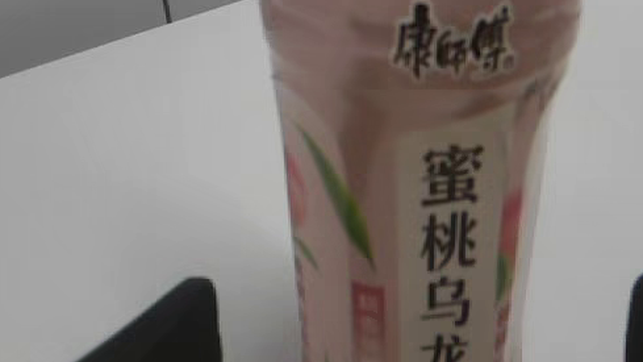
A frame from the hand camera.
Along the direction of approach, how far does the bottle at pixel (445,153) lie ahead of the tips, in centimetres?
0.9cm
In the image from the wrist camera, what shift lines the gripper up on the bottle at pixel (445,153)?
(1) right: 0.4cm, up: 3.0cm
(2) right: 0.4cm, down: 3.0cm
1
